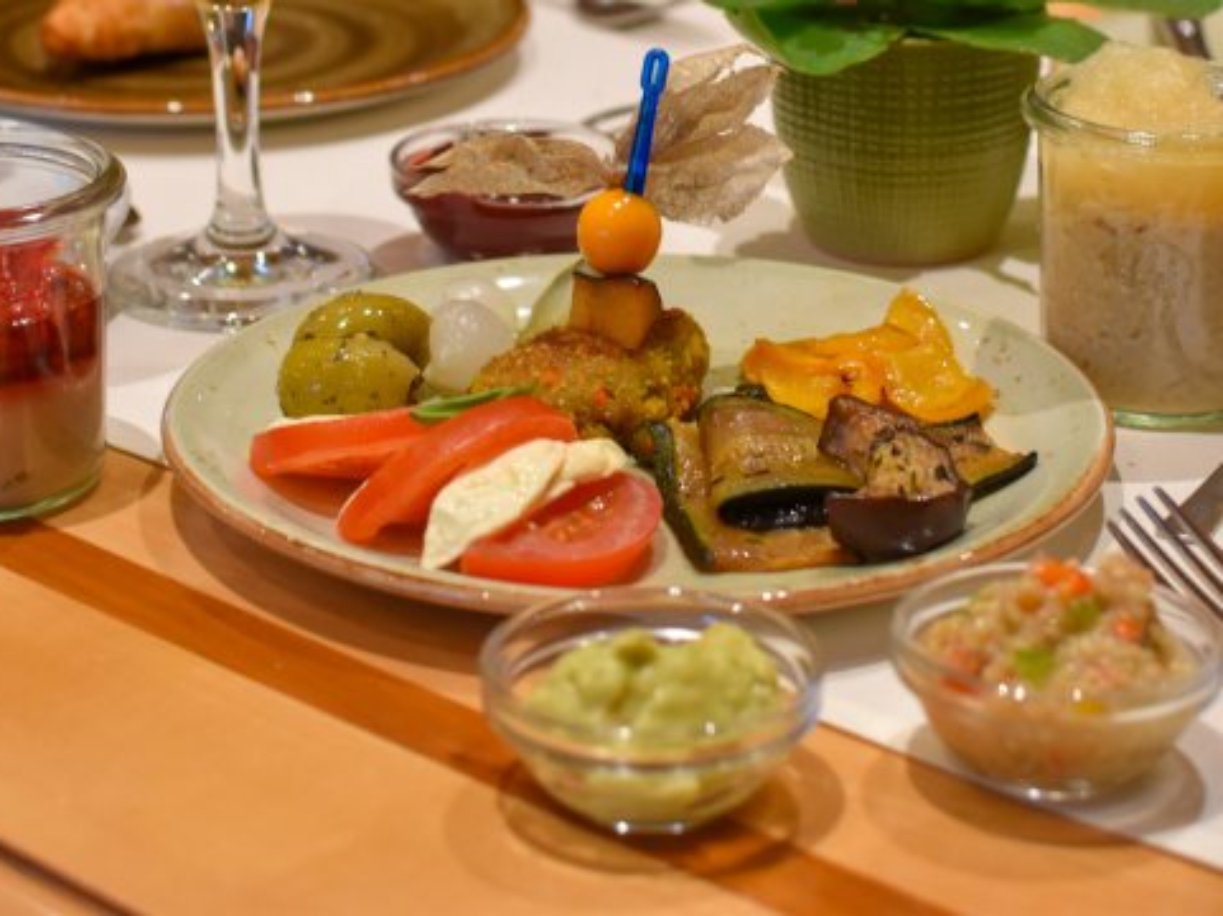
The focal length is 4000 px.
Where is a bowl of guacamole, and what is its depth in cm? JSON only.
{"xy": [652, 703], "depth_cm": 75.3}
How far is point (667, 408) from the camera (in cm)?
88.7
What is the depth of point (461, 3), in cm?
122.0
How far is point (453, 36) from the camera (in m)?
1.190
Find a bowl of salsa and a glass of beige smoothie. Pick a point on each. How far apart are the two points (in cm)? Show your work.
Bowl of salsa: pixel (1059, 673), depth ≈ 76.5 cm
Glass of beige smoothie: pixel (1168, 227), depth ≈ 91.8 cm
Gap across the image ≈ 9.2 cm
Depth gap = 91.8 − 76.5 = 15.3 cm
Straight-line distance = √(gap across the image² + depth gap²) = √(9.2² + 15.3²) = 17.9 cm
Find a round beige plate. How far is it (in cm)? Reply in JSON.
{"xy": [728, 326], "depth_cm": 95.8}
